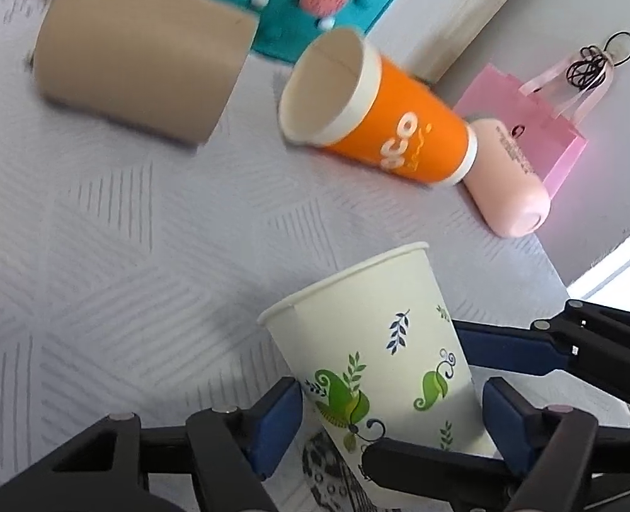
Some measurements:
Q: Let me know whether pixel (x=33, y=271) is farther from the camera than 32 cm. (Y/N)
A: N
Q: Measure the straight-line distance from pixel (x=310, y=77) to pixel (x=33, y=271).
A: The distance is about 21.4 cm.
Q: Give me the direct distance from pixel (x=148, y=221) to pixel (x=215, y=304).
A: About 5.1 cm apart.
Q: Guess how far pixel (x=99, y=380) is from the lens.
A: Pixel (x=99, y=380) sits about 15.0 cm away.
Q: Next: pixel (x=148, y=221) or pixel (x=331, y=20), which is closer to the camera?
A: Going with pixel (x=148, y=221).
Q: How much is the distance from pixel (x=331, y=20) to pixel (x=99, y=319)?
A: Best guess: 66.9 cm.
